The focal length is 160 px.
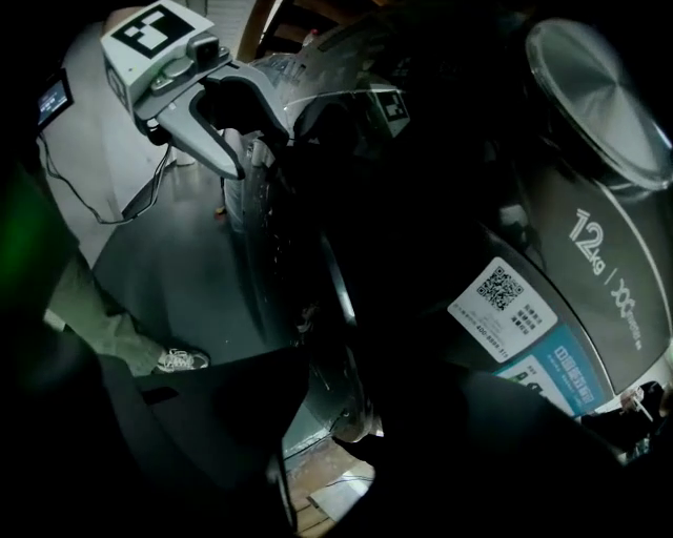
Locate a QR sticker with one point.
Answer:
(503,296)

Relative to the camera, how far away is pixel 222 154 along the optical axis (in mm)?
94

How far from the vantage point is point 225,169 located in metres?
0.102

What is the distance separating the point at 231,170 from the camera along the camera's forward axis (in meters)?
0.105

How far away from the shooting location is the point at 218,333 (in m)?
0.567

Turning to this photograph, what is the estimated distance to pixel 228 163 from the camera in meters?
0.100
